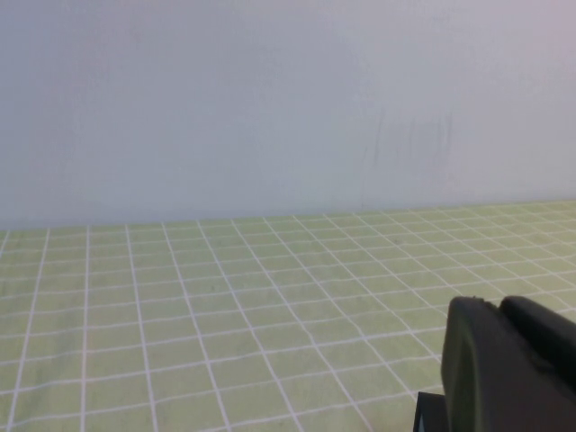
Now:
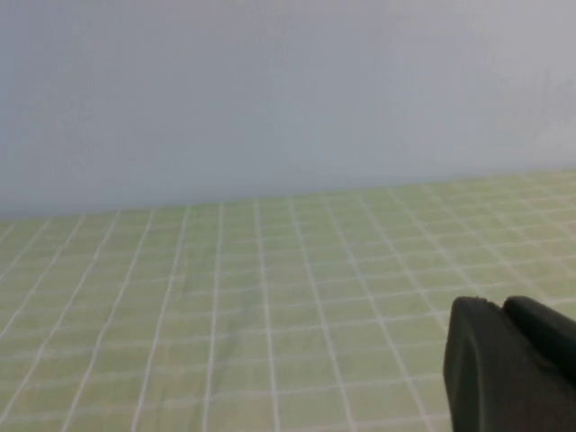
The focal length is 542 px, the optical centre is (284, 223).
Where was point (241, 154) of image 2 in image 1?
[72, 179]
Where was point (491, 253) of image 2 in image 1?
[320, 289]
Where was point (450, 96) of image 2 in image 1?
[289, 135]
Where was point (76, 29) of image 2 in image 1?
out of view
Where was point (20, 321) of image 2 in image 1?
out of view
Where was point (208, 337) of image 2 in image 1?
[11, 390]
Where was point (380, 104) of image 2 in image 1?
[222, 137]
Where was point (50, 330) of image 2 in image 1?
out of view
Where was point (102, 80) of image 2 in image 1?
out of view
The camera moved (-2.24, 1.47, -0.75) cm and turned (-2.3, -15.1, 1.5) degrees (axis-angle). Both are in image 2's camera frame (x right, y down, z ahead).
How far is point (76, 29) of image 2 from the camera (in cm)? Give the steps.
Match in image 1: out of view, so can't triangulate
Depth by eye ≈ 65.2 cm
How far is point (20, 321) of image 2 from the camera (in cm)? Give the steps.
Match in image 1: out of view, so can't triangulate
Depth by eye ≈ 50.9 cm
